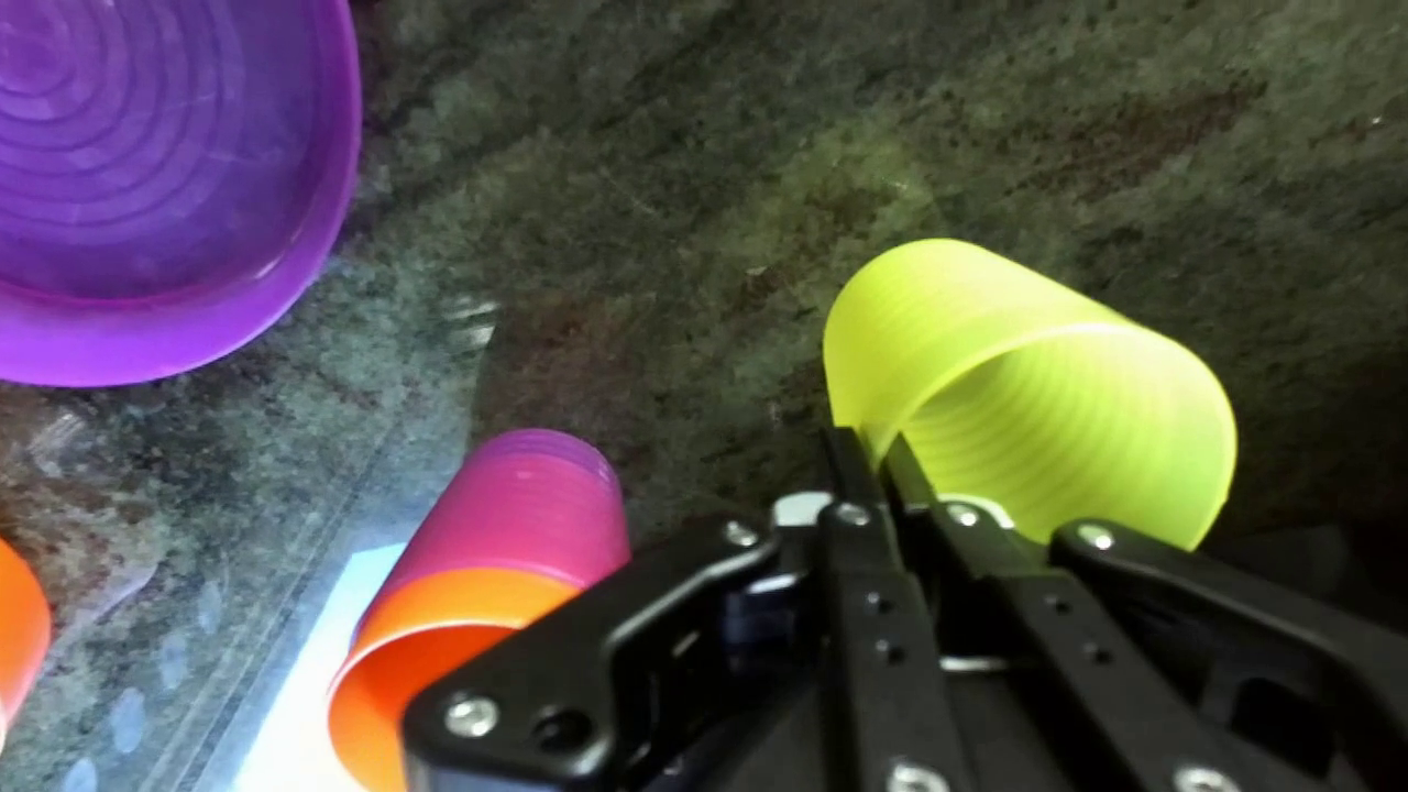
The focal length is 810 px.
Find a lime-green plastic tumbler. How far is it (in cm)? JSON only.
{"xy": [1058, 410], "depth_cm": 21.1}
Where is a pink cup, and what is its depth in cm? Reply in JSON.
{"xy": [530, 513], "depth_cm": 21.9}
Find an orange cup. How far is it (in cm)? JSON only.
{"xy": [452, 612], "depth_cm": 17.7}
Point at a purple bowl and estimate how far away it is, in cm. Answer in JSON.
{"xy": [183, 100], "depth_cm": 21.6}
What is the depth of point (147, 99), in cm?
21.5
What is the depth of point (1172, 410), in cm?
16.9
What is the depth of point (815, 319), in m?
0.260
